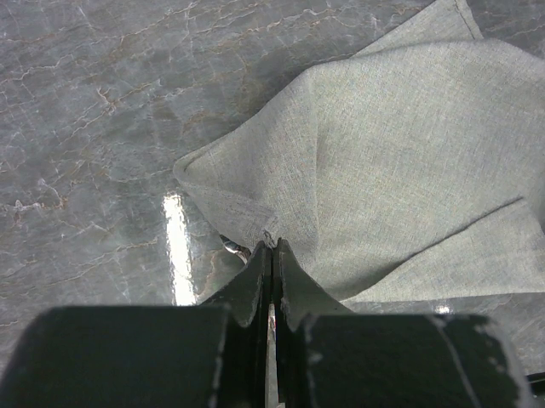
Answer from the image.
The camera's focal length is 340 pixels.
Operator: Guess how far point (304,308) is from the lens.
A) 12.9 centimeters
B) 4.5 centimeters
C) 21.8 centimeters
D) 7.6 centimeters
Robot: D)
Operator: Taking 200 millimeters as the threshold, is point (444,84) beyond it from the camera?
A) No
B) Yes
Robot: B)
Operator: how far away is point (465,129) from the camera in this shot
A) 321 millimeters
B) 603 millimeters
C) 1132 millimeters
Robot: A)
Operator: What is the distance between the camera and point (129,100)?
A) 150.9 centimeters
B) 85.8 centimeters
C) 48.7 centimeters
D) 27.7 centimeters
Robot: D)
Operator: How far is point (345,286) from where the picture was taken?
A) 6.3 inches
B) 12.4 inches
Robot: B)
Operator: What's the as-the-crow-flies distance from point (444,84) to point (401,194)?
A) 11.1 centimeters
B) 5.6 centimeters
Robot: A)
